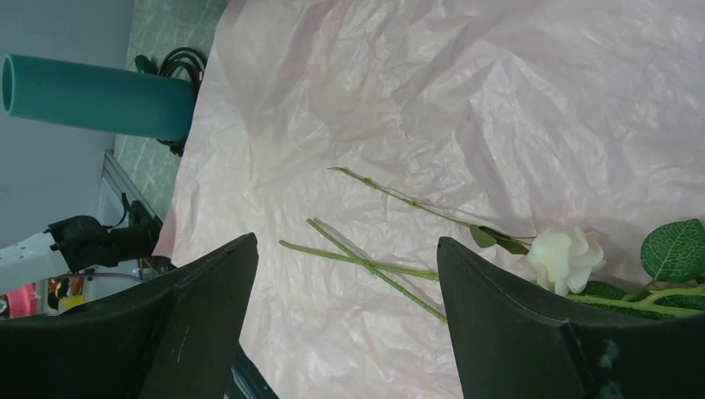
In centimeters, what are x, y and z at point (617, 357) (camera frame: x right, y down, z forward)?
(3.5, 2.2, 4.9)

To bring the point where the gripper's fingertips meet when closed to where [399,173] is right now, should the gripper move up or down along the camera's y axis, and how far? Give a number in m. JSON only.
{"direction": "up", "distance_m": 0.041}

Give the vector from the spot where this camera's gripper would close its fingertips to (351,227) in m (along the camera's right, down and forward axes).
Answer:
(-0.003, 0.013, 0.233)

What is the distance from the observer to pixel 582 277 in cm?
22.5

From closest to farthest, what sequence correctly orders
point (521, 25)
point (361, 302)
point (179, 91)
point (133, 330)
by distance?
point (133, 330), point (521, 25), point (361, 302), point (179, 91)

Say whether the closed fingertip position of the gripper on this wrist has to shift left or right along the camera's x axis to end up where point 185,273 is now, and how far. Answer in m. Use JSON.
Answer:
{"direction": "left", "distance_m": 0.042}

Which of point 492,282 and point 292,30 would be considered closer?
point 492,282

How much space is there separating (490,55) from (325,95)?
17.0cm

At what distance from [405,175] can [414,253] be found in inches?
2.84

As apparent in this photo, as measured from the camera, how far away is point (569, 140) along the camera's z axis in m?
0.26

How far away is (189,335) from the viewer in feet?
0.30

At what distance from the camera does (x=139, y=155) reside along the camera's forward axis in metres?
0.73

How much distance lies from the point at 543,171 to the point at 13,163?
3.137 ft

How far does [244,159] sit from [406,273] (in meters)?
0.28

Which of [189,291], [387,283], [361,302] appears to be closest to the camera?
[189,291]

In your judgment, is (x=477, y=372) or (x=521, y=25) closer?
(x=477, y=372)

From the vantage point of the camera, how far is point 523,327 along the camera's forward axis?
0.07 m

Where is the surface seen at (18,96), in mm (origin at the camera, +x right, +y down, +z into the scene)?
(-388, -115, 407)

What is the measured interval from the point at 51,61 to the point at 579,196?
23.00 inches

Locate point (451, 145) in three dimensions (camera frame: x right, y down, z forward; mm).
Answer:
(78, -44, 305)

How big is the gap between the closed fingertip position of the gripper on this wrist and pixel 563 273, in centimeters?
15.7

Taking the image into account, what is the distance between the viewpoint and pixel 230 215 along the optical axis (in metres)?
0.51

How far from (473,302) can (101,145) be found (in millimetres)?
964

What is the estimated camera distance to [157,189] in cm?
68.1

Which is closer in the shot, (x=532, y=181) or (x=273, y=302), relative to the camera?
(x=532, y=181)

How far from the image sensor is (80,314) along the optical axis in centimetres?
6.8

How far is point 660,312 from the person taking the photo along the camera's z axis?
0.670 ft
